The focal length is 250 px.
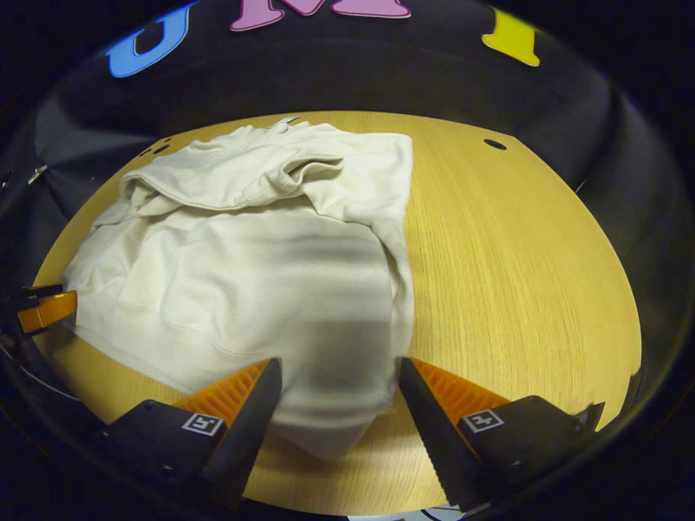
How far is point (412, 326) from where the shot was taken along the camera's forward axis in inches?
6.05

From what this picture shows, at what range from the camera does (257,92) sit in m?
0.428

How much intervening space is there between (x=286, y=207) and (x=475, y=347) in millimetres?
220

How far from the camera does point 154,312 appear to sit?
14.6 centimetres

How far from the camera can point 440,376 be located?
0.110 meters

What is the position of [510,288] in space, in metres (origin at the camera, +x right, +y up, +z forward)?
(0.147, -0.028, 0.178)

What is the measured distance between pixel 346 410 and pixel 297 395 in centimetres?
3.1

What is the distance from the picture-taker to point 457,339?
152 mm

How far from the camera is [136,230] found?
204mm

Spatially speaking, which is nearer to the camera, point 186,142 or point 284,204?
point 284,204

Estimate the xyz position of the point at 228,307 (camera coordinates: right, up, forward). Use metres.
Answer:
(-0.085, -0.039, 0.154)

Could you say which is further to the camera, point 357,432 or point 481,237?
point 481,237

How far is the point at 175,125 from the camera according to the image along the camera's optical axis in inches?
18.99

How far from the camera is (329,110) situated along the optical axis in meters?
0.499

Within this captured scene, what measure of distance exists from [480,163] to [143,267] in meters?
0.491

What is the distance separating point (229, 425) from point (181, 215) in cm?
25.9

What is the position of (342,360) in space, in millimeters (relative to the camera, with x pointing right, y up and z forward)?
(-3, -69, 135)

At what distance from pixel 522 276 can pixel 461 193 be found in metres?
0.139

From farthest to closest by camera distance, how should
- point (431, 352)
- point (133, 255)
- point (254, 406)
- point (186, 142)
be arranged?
point (186, 142) → point (133, 255) → point (431, 352) → point (254, 406)

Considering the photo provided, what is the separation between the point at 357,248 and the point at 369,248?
0.010 m

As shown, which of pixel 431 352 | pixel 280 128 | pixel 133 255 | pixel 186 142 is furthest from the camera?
pixel 186 142

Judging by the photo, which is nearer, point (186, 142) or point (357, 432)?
point (357, 432)

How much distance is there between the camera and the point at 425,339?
153mm
